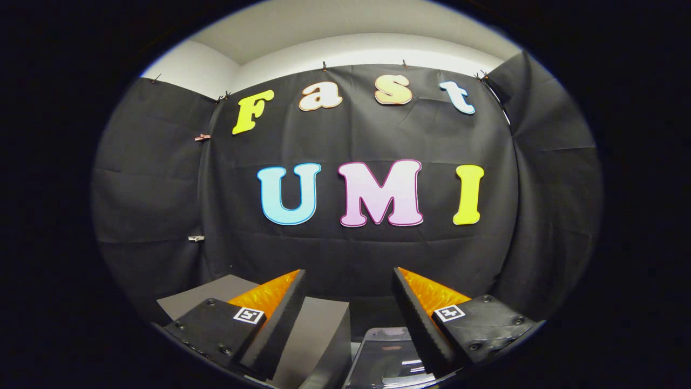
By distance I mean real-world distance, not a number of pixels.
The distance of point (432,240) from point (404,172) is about 36.3 centimetres.
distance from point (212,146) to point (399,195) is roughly 115.9 centimetres
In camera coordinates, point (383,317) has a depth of 73.8 centimetres.
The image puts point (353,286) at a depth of 75.0 centimetres.
